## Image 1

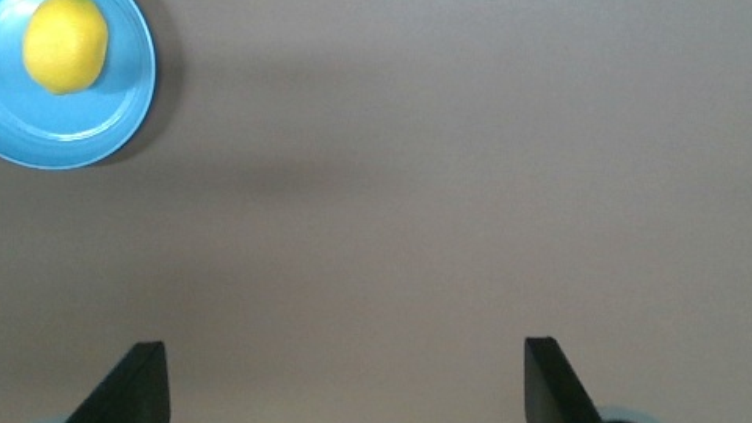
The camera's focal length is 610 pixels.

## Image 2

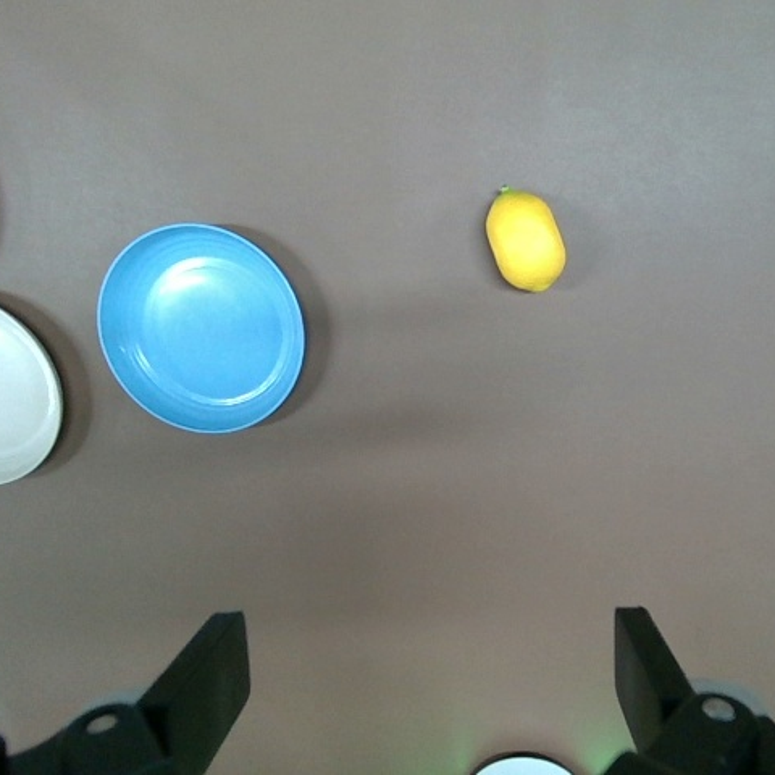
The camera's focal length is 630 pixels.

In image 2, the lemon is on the right.
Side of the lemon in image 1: left.
